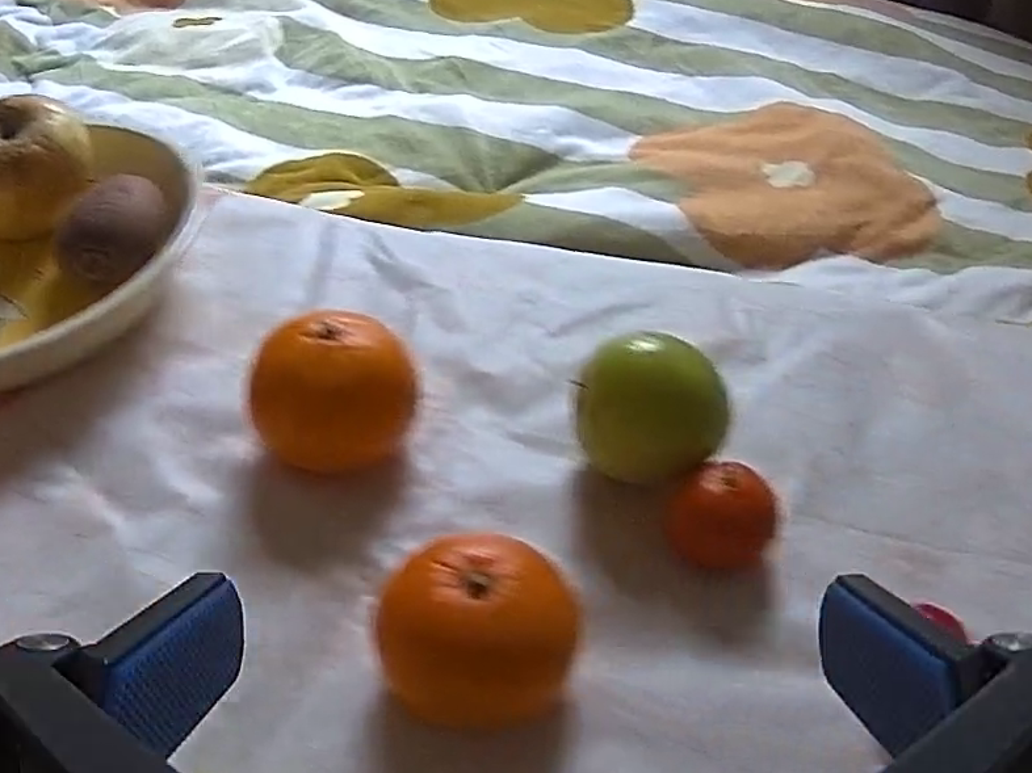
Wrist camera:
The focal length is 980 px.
1. Between the brown fruit at (114,225) and the small orange at (332,379), which is further from where the shot was taken?
The brown fruit
2. Does a 50 mm opening suffice to grasp the small red fruit at (720,516) across its width?
Yes
3. Planning a pinch grasp: is the small orange at (332,379) narrower than the 82 mm finger gap?
Yes
